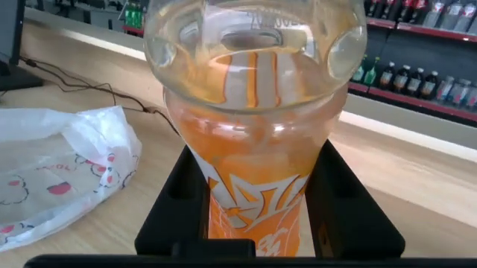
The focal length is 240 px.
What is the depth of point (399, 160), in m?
0.458
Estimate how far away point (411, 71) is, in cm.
158.7
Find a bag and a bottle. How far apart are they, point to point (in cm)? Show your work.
Bag: pixel (70, 152), depth ≈ 45.6 cm
Bottle: pixel (388, 73), depth ≈ 147.4 cm
Gap in the image plane ≈ 133.2 cm
Depth gap = 147.4 - 45.6 = 101.8 cm
Total distance = √(gap in the image plane² + depth gap²) = √(133.2² + 101.8²) = 167.6 cm
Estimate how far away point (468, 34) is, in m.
1.294
